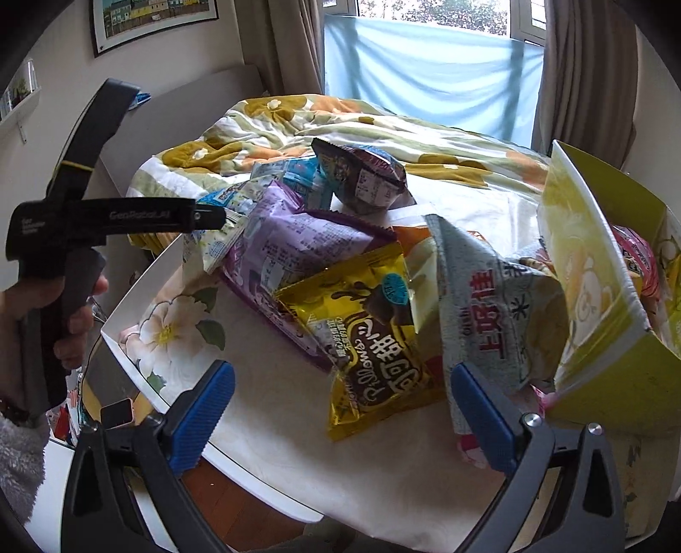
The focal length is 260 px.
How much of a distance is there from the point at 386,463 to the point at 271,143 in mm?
1087

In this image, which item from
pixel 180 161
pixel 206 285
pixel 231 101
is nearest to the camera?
pixel 206 285

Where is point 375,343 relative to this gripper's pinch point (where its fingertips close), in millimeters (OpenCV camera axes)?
(19, -5, 23)

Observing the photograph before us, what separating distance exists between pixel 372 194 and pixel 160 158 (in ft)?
3.010

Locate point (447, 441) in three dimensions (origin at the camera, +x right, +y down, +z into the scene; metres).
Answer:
(0.074, 0.106, 0.149)

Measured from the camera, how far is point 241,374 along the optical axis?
0.664 ft

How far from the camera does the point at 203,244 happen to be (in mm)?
200

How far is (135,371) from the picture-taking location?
184 millimetres

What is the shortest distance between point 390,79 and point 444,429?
1607 millimetres

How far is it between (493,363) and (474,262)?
51mm

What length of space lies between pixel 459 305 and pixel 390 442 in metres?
0.107

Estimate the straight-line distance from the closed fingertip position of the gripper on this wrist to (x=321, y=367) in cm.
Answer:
7.9

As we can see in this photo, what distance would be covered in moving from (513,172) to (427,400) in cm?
87.5

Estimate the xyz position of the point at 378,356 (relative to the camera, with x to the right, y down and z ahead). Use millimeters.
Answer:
(22, 39, 149)

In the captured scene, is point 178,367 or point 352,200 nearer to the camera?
point 178,367

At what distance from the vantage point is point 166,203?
0.412ft

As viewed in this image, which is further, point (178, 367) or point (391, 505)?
point (178, 367)

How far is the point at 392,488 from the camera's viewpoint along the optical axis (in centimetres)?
13.4

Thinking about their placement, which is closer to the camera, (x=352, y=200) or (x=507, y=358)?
(x=507, y=358)

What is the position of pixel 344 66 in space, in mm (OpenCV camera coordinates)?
(24, -1319, 1129)

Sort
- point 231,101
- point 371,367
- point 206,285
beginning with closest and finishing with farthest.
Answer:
1. point 371,367
2. point 206,285
3. point 231,101

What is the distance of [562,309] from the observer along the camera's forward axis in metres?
0.104

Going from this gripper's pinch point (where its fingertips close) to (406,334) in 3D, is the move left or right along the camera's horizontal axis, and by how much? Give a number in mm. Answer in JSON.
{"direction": "right", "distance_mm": 39}

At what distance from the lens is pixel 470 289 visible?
0.386 feet

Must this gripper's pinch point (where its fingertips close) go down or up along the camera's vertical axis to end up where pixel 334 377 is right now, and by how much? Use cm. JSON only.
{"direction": "down", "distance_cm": 3.3}

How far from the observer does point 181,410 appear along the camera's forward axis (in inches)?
2.74

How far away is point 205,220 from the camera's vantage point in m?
0.158
